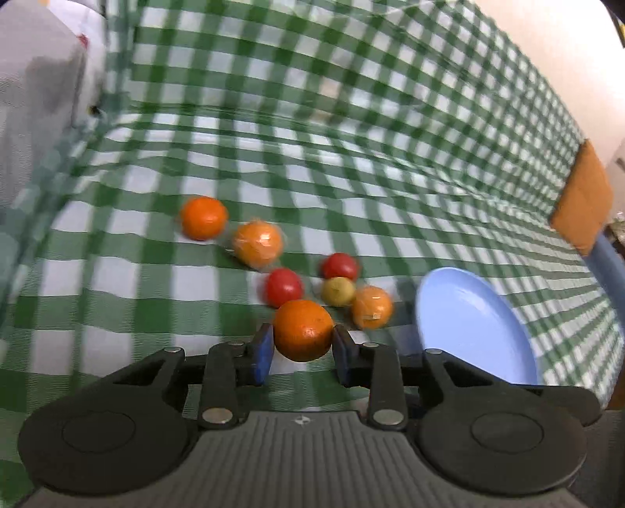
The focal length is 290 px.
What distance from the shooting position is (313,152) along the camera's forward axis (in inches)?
16.35

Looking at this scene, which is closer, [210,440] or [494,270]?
[210,440]

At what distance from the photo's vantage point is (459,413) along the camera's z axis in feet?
0.183

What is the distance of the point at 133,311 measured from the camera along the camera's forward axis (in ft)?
0.564

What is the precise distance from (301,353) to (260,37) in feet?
1.415

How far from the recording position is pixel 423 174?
0.518 m

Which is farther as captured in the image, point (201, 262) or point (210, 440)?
point (201, 262)

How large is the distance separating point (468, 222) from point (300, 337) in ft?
1.504

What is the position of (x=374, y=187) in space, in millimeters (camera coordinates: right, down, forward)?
(104, -111, 421)

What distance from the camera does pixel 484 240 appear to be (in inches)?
17.77

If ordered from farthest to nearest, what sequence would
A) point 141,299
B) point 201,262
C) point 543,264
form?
1. point 543,264
2. point 201,262
3. point 141,299

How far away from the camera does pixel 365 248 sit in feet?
1.044

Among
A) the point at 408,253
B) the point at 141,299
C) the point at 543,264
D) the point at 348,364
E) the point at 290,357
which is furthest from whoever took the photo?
the point at 543,264

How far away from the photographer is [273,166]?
356 millimetres

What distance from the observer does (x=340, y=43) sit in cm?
37.2

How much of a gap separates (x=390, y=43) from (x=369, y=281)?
0.421 meters

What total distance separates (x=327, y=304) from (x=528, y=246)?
25.12 inches

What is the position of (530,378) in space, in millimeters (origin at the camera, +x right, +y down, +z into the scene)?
(264, 138, 244)

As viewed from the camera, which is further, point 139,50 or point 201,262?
point 139,50

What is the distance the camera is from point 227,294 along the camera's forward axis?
21.6 centimetres

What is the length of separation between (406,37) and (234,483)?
59.5cm

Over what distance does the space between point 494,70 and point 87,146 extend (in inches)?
31.18

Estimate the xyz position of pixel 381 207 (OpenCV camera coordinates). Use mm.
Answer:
(103, -73, 383)
